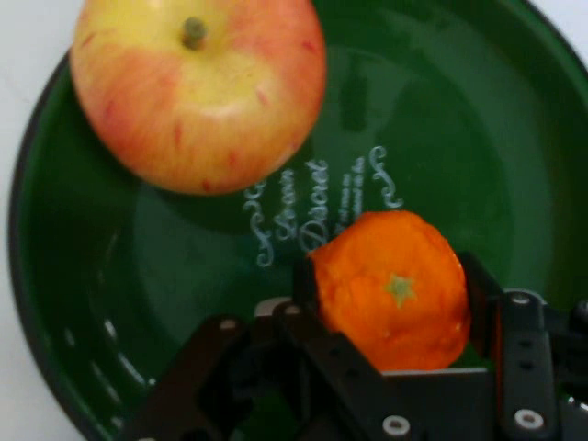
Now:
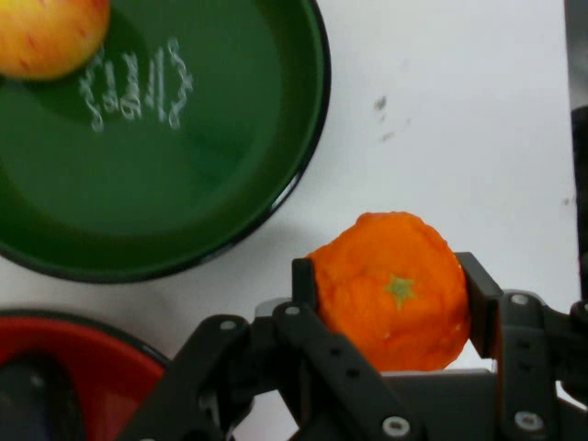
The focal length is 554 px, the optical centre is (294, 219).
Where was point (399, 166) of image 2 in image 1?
out of view
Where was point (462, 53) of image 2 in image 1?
out of view
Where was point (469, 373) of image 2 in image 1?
on the gripper
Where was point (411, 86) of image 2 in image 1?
out of view
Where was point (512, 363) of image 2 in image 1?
on the gripper
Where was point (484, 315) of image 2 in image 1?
on the gripper
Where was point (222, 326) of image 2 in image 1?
on the gripper
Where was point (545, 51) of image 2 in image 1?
out of view
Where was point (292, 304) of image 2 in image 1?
on the gripper
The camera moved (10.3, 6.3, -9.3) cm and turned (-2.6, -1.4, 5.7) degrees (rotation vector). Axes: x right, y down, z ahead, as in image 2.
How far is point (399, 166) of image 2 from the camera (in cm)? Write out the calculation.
In image 1: out of view, so can't triangulate
Depth by eye ≈ 29.5 cm
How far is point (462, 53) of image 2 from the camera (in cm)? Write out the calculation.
In image 1: out of view, so can't triangulate
Depth by eye ≈ 30.2 cm
